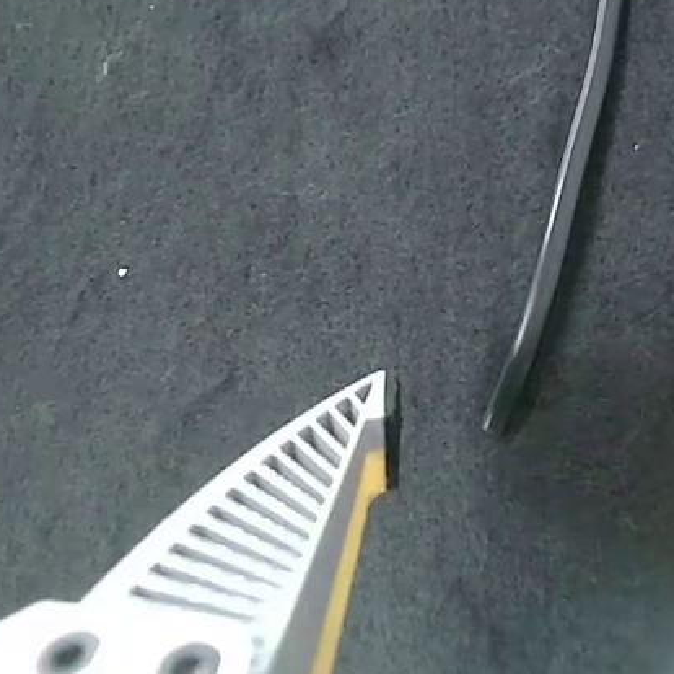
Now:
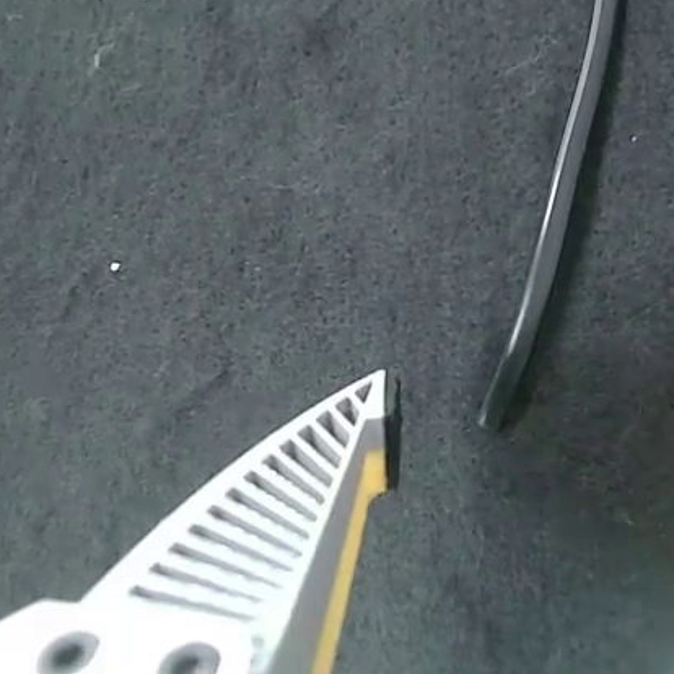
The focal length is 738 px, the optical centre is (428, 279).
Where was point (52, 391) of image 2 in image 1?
[60, 395]
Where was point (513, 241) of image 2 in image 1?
[517, 248]
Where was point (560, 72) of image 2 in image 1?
[564, 80]
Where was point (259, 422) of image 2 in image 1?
[265, 426]
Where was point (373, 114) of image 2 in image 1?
[378, 122]
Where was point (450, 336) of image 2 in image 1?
[454, 341]
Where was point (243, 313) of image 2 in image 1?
[249, 318]
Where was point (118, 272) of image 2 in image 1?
[125, 277]
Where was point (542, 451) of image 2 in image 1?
[546, 456]
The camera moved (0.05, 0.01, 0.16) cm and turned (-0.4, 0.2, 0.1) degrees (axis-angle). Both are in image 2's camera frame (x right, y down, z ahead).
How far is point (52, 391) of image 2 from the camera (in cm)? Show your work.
In image 1: (60, 395)
Lens distortion: small
With the camera's turn undone = (60, 395) rotated by (0.4, -0.2, -0.1) degrees = (57, 391)
Disparity in x = 57 - 52 = 5 px, too small to triangulate
Depth ≈ 17.2 cm
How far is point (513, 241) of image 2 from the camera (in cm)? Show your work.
In image 1: (517, 248)
Lens distortion: small
With the camera's turn undone = (517, 248) rotated by (0.4, -0.2, -0.1) degrees = (514, 243)
Disparity in y = 243 - 241 = 2 px, too small to triangulate
Depth ≈ 14.3 cm
